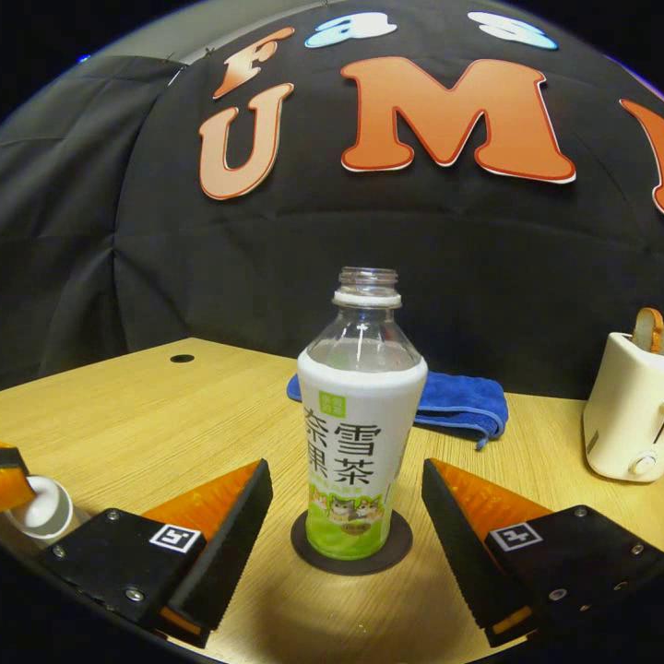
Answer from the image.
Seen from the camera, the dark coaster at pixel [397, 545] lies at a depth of 176 millimeters.
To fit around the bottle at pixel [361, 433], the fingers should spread 49 millimeters.
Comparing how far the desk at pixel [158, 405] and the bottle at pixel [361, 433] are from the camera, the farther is the desk.
